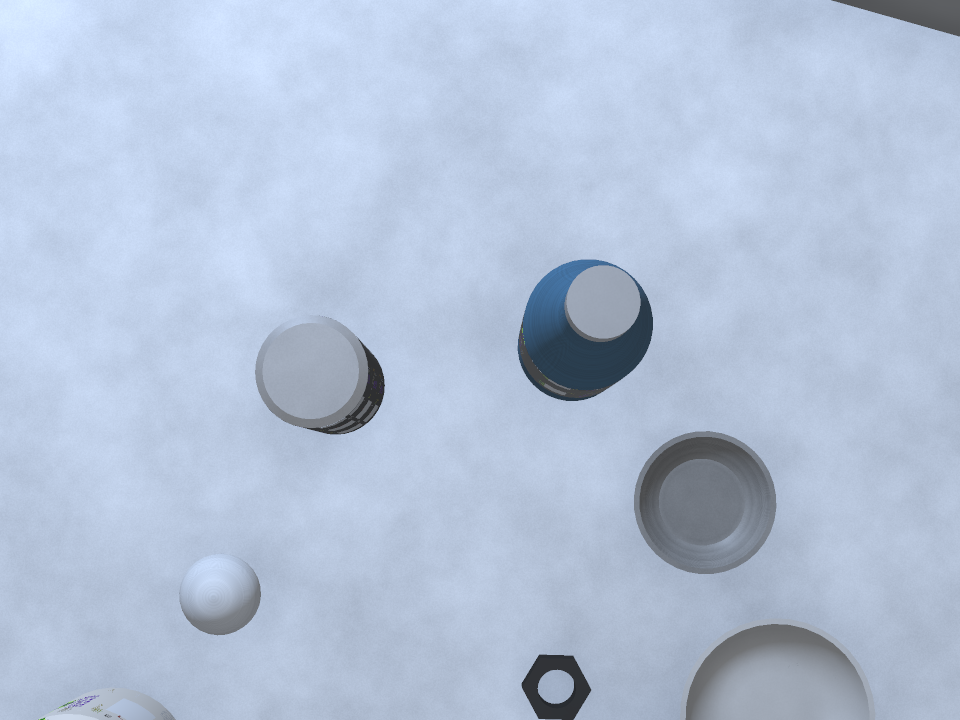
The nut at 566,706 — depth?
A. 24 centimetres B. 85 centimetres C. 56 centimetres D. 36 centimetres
B.

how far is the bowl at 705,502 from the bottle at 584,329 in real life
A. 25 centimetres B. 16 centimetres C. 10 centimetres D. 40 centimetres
A.

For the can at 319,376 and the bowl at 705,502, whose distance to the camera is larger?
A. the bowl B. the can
A.

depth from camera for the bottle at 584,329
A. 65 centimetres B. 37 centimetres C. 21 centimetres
A.

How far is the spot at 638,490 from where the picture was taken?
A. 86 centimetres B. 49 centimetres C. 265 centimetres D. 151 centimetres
A.

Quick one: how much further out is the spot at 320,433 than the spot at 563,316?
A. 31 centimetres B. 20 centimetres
B.

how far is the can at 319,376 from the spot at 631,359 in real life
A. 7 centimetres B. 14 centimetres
B.

